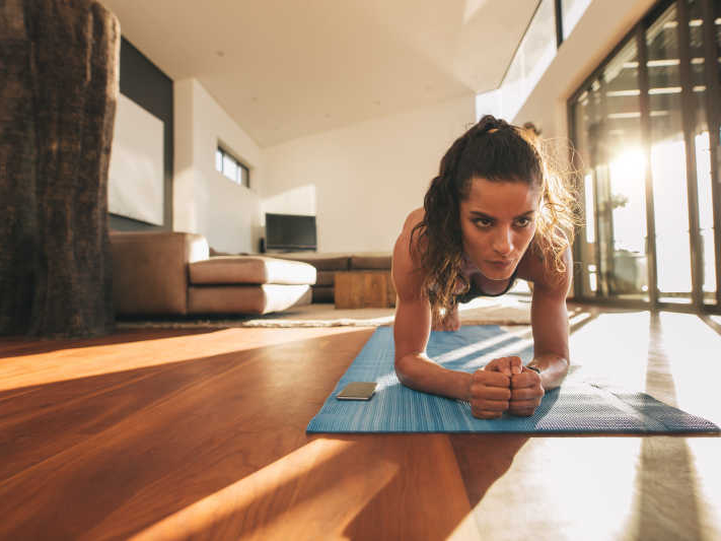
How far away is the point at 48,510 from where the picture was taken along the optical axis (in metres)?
0.47

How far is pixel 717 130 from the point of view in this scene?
2.63 m

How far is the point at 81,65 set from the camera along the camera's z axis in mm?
2028

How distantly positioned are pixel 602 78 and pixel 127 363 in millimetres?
4874

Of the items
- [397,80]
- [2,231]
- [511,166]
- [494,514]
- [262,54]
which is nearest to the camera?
[494,514]

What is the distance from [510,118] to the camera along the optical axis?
6.49 metres

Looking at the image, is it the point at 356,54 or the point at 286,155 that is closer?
the point at 356,54

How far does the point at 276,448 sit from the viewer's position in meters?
0.63

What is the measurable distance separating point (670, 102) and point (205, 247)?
389 cm

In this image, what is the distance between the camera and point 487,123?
0.90 m

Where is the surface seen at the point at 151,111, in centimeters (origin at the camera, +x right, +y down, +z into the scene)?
(-264, -202, 489)

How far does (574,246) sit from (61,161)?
4.70 metres

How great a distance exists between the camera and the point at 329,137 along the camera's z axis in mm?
7690

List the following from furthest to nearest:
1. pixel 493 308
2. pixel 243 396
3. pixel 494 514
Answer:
1. pixel 493 308
2. pixel 243 396
3. pixel 494 514

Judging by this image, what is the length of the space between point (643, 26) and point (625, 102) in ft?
2.10

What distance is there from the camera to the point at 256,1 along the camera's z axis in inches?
162

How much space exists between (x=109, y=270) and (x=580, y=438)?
246 cm

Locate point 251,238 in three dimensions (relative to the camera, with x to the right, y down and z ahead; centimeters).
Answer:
(-209, -63, 744)

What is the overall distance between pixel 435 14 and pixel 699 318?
4358 millimetres

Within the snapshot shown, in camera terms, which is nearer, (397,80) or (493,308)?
(493,308)

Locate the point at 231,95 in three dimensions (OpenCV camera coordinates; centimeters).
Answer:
(-196, -266, 589)

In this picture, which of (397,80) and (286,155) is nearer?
(397,80)

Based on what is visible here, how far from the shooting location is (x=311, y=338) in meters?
1.91
